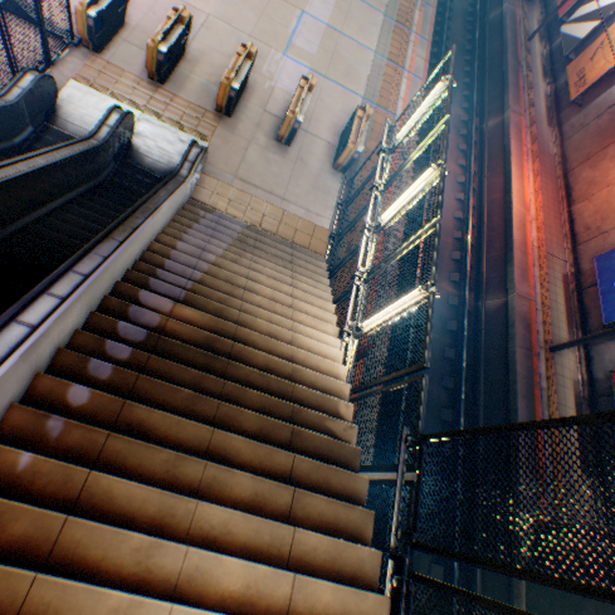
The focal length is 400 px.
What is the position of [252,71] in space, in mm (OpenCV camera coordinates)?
(-1878, -7938, 12972)

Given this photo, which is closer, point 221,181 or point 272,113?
point 221,181

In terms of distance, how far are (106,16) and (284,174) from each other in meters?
6.35

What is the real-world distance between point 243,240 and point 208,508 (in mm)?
6808

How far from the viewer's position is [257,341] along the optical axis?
258 inches

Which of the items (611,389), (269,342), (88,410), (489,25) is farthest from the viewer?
(489,25)

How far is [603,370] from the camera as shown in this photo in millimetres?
13207

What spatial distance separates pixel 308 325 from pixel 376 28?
1546cm

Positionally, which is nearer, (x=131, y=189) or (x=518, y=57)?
(x=131, y=189)

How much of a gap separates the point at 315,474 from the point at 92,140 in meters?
8.33

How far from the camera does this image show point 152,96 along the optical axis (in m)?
11.1

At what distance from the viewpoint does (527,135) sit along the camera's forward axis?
18181mm

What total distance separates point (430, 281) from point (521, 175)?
1394 cm

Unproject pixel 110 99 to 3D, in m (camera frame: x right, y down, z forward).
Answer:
(-5.42, -5.69, 10.53)

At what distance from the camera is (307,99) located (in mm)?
11825

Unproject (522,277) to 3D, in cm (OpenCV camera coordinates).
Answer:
(759, -111, 1447)

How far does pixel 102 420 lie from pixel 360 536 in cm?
308

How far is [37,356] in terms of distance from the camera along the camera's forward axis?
13.0 ft

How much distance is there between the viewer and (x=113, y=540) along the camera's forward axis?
3.39 m

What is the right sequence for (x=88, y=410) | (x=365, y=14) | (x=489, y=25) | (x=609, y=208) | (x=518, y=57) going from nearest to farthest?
(x=88, y=410), (x=609, y=208), (x=365, y=14), (x=518, y=57), (x=489, y=25)

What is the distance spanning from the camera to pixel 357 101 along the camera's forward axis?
14483 mm

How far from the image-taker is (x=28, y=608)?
2.91 metres

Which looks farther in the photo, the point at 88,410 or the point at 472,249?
the point at 472,249
